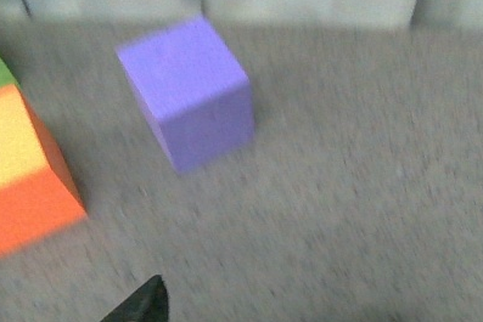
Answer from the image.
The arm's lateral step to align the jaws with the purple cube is 64 millimeters left.
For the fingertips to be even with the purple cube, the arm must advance 221 millimeters.
